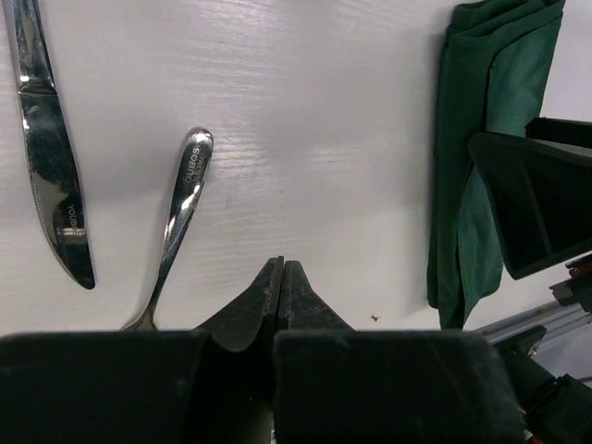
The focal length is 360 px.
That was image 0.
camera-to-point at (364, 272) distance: 27 centimetres
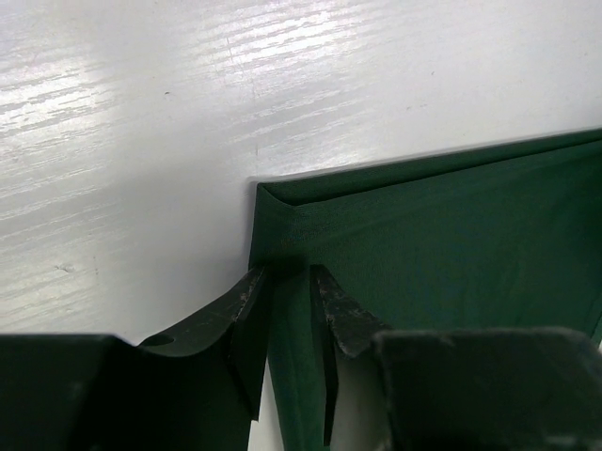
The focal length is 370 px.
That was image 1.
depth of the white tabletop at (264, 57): 12 centimetres
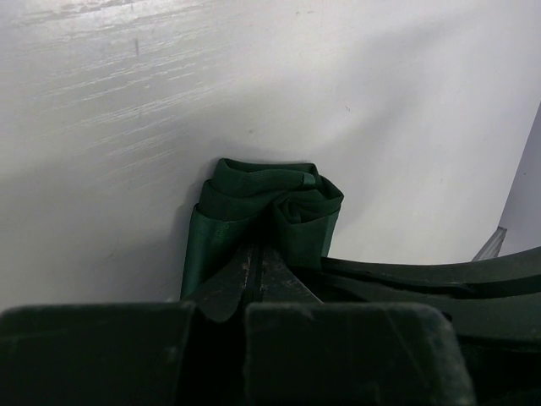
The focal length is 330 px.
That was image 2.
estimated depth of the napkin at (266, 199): 13 centimetres
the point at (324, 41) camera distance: 14 centimetres
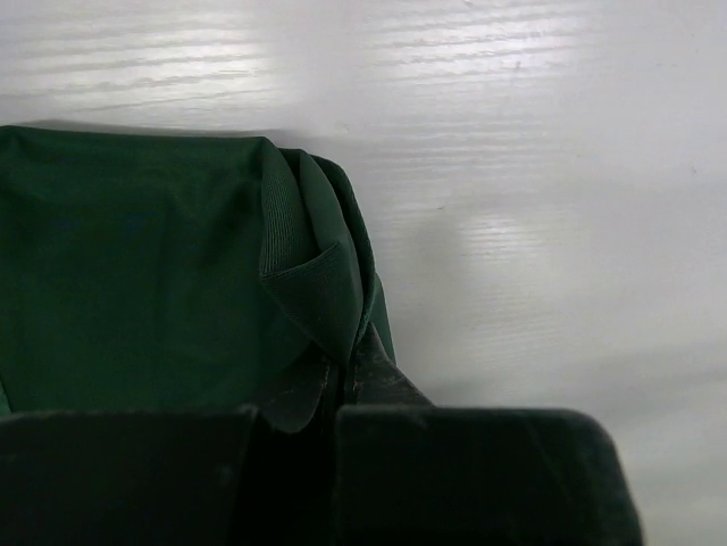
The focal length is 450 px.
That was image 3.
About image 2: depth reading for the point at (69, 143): 9 centimetres
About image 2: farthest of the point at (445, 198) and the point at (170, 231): the point at (445, 198)
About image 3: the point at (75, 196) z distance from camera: 18 centimetres
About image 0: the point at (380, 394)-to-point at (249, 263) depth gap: 18 centimetres
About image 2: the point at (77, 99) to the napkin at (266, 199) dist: 7 centimetres
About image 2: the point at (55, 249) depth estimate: 10 centimetres
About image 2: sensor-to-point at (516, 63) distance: 32 centimetres
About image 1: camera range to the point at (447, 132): 16 centimetres
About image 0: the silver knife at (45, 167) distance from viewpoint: 14 centimetres
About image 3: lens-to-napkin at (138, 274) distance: 19 centimetres
